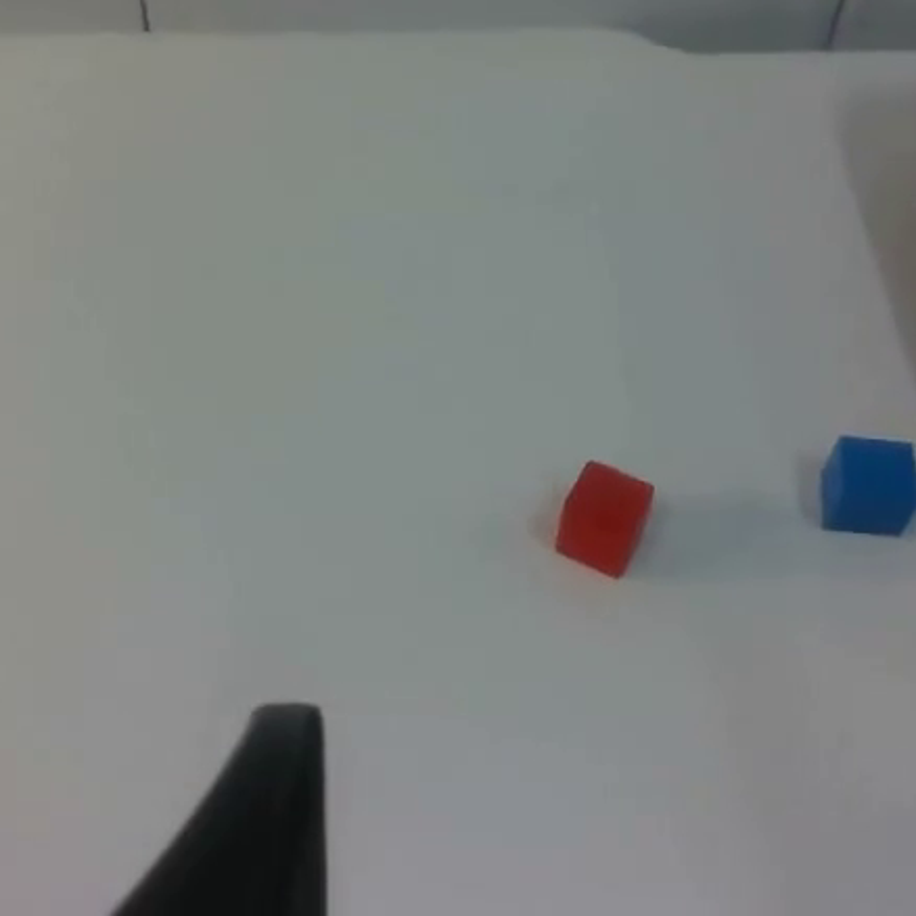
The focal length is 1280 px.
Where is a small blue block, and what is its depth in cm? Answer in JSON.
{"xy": [871, 484], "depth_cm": 50.2}
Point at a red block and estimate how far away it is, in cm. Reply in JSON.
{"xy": [605, 517], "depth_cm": 49.0}
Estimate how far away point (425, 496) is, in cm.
53.2
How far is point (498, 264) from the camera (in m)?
0.621
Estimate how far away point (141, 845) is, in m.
0.439
